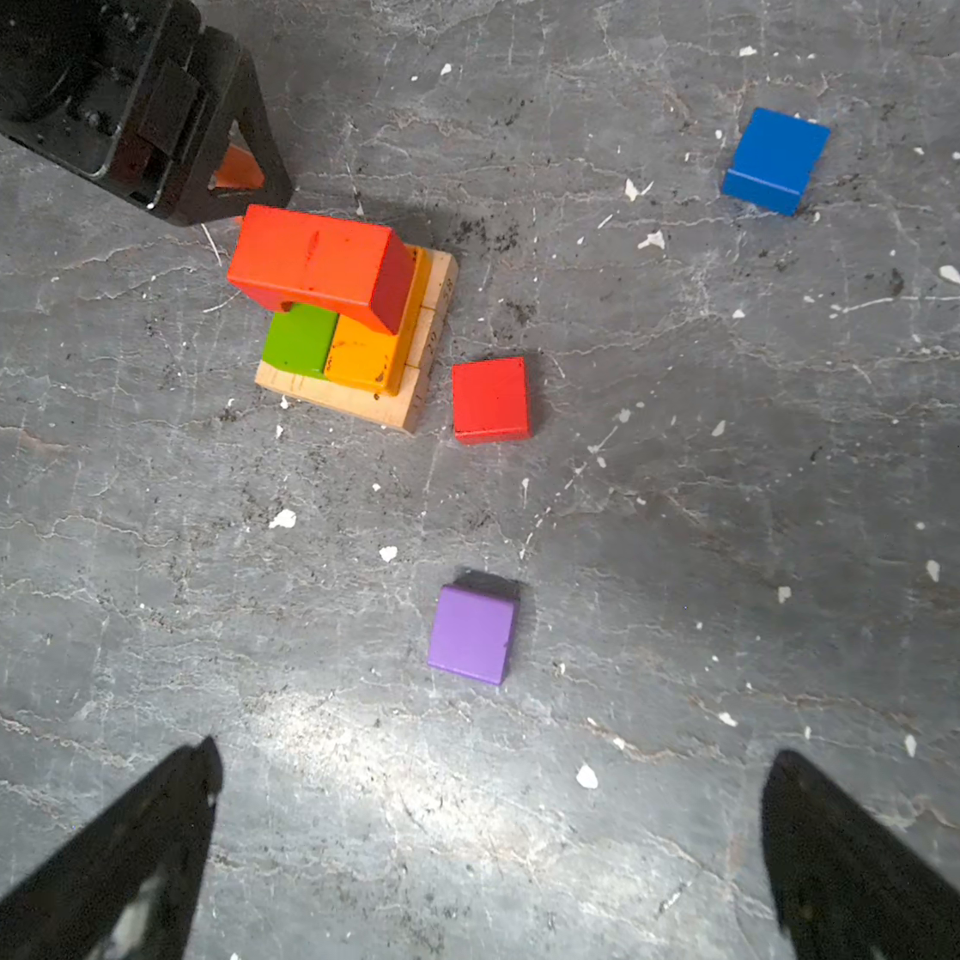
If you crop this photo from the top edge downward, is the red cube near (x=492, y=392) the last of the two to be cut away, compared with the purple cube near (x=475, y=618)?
No
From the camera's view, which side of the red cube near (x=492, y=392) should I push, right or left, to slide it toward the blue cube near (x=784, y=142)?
Left
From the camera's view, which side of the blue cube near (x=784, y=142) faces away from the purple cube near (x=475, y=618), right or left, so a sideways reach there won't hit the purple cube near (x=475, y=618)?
Right
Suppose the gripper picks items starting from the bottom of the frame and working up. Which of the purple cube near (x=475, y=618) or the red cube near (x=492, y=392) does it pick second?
The red cube
